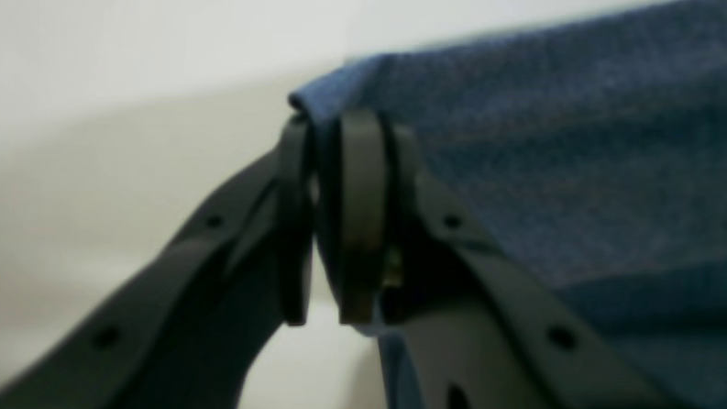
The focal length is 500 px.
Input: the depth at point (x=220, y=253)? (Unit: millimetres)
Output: 77mm
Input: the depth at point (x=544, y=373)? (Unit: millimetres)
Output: 58mm
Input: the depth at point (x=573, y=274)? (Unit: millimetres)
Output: 184mm
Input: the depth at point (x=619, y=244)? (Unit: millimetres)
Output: 180mm
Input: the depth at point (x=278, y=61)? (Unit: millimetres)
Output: 213mm
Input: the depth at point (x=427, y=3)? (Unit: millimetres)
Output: 196mm
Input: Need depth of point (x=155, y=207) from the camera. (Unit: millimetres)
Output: 242mm
